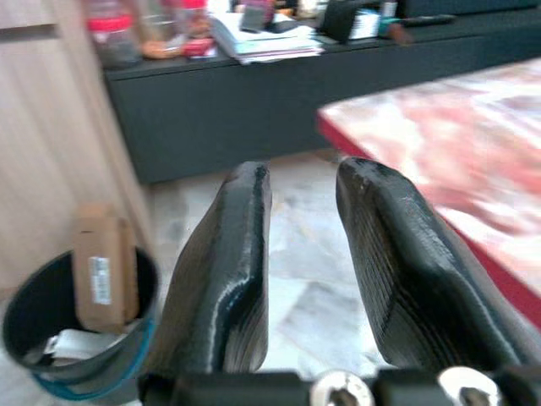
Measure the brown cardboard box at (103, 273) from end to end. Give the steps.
True size ≈ 27.0 cm
Endpoints: (99, 203), (108, 332)
Size in the image = √((108 - 99)² + (332 - 203)²) = 129 px
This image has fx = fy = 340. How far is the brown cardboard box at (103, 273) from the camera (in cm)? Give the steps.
Depth = focal length × true size / size in the image = 340 × 27.0 / 129 = 71.2 cm
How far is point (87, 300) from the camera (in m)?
0.734
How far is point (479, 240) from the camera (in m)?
0.192
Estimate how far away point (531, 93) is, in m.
0.337
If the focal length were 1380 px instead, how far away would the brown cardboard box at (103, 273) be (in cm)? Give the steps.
Depth = focal length × true size / size in the image = 1380 × 27.0 / 129 = 288.8 cm
